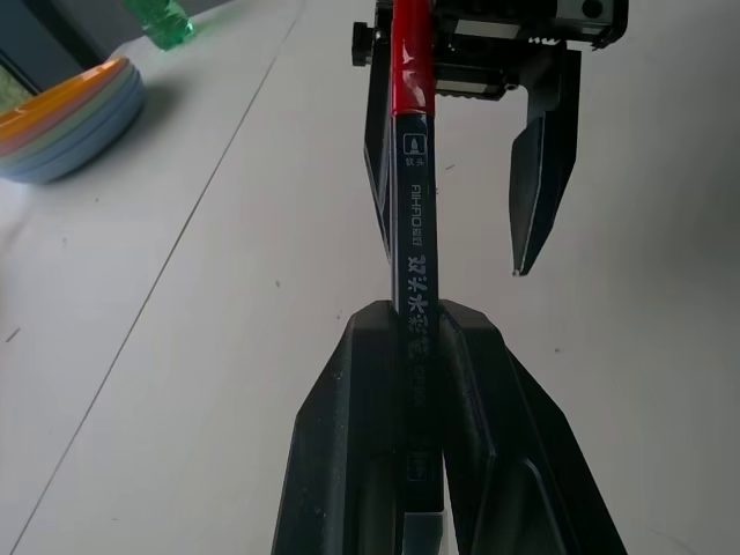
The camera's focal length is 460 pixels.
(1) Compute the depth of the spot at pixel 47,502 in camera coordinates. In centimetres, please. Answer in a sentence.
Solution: The depth is 20.3cm.
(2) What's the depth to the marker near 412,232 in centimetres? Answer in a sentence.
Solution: It's roughly 9.1cm from the lens.
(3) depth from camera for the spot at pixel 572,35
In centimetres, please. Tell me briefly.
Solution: 13.3cm, roughly.
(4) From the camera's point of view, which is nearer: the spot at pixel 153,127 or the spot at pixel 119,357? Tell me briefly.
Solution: The spot at pixel 119,357, I think.
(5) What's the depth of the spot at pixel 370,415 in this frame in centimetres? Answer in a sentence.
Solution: The spot at pixel 370,415 sits about 6.2cm away.
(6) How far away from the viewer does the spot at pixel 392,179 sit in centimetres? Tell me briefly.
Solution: 9.7cm, roughly.
